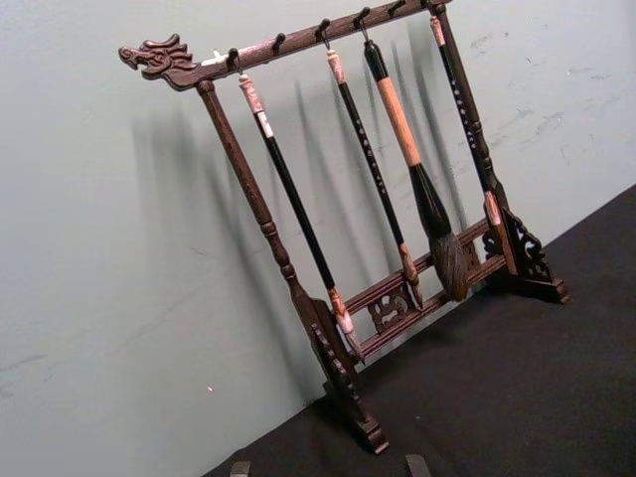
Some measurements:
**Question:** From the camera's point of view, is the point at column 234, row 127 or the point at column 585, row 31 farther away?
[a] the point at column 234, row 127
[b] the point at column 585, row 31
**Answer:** [b] the point at column 585, row 31

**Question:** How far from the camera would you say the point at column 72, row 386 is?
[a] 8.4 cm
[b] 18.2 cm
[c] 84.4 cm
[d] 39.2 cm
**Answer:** [d] 39.2 cm

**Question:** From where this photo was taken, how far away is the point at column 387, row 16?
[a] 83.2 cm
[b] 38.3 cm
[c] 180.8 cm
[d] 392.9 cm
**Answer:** [b] 38.3 cm

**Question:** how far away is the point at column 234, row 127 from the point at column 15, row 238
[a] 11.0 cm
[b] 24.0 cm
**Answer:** [b] 24.0 cm

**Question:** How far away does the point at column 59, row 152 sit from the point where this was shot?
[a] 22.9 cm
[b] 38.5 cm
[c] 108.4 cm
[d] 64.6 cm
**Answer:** [b] 38.5 cm

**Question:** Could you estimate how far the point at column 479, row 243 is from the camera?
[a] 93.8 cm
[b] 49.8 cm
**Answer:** [b] 49.8 cm

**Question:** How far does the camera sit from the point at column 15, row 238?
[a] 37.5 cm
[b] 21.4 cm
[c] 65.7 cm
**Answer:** [a] 37.5 cm

